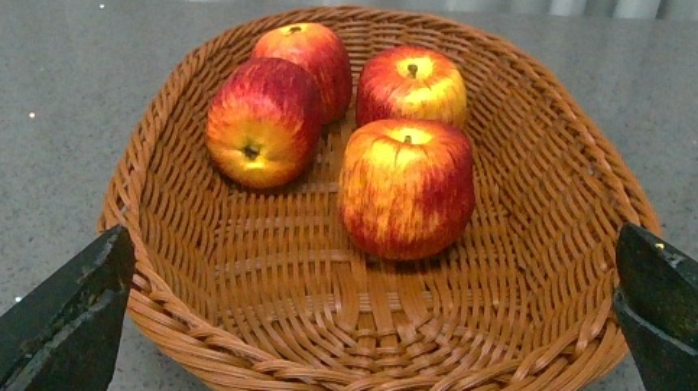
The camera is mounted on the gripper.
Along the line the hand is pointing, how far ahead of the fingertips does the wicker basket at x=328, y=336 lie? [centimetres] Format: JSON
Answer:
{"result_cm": 9.2}
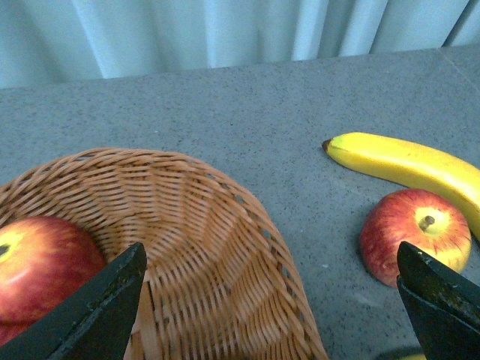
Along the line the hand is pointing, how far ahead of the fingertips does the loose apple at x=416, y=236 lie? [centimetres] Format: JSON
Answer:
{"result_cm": 7.6}
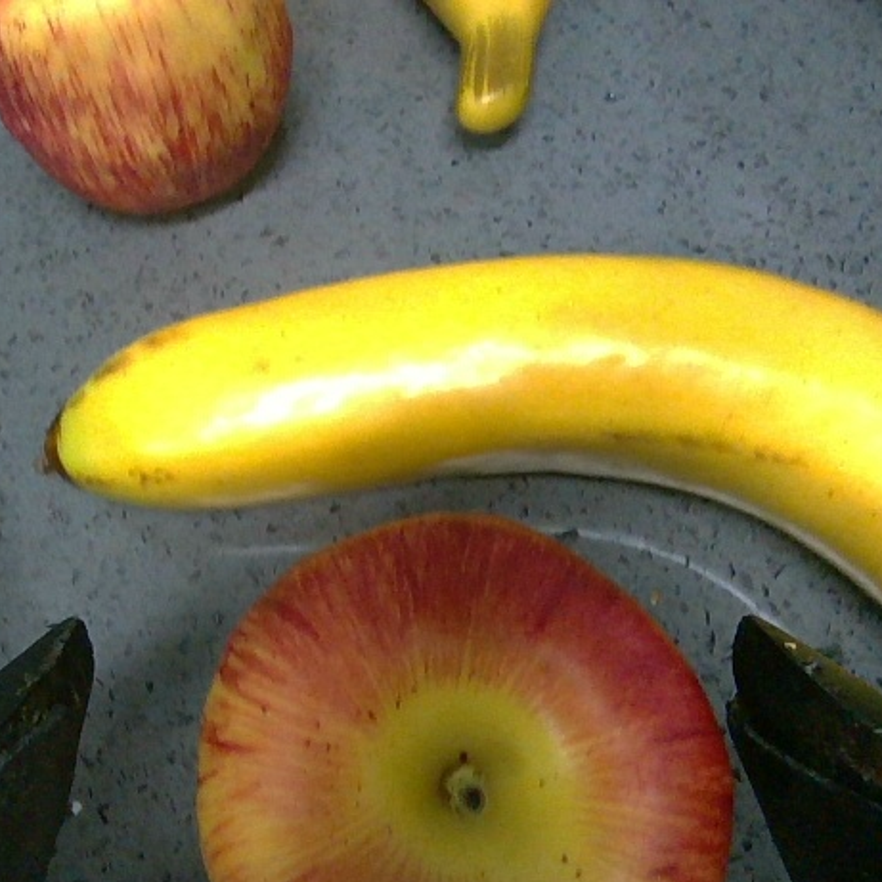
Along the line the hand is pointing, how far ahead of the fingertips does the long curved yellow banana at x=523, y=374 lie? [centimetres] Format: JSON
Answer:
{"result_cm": 4.2}
